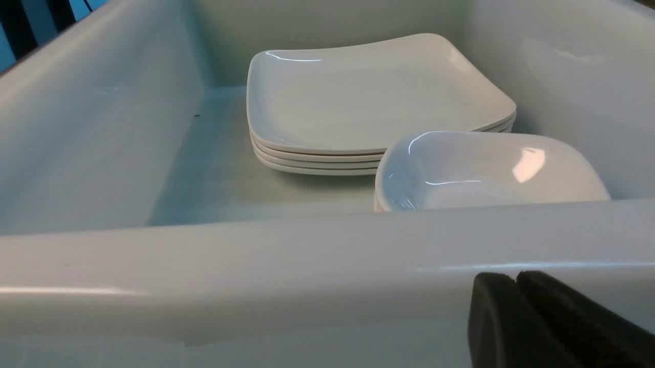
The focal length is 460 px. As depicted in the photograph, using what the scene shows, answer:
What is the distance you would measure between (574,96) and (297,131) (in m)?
0.226

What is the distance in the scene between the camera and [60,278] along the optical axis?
129 mm

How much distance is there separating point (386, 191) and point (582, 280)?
13.2cm

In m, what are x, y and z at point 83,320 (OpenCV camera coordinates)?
(-0.069, 0.036, 0.130)

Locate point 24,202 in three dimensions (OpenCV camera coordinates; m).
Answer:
(-0.158, 0.006, 0.241)

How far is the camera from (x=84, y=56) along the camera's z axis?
0.306m

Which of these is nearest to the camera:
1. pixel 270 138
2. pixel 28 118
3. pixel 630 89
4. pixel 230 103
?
pixel 28 118

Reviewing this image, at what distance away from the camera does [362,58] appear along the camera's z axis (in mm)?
534

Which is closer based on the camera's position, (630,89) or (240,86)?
(630,89)

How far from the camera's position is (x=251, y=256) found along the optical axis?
13.2cm

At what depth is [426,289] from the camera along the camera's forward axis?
4.88 inches

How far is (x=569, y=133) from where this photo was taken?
1.203 ft

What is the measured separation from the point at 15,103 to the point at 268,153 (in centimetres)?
18.5

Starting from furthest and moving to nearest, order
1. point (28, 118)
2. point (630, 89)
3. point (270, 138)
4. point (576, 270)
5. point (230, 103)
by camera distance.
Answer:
point (230, 103)
point (270, 138)
point (630, 89)
point (28, 118)
point (576, 270)

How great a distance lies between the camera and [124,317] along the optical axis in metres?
0.129

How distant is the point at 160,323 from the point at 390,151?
0.614 feet

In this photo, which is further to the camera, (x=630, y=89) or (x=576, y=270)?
(x=630, y=89)

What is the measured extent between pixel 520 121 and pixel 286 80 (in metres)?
0.240

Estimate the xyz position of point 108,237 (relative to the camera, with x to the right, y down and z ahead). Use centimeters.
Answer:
(-6.7, 1.5, 14.0)

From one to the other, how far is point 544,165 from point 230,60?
16.87 inches

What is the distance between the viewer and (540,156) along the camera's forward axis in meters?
0.287

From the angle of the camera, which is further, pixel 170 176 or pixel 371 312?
pixel 170 176

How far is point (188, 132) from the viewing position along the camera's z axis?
1.629ft
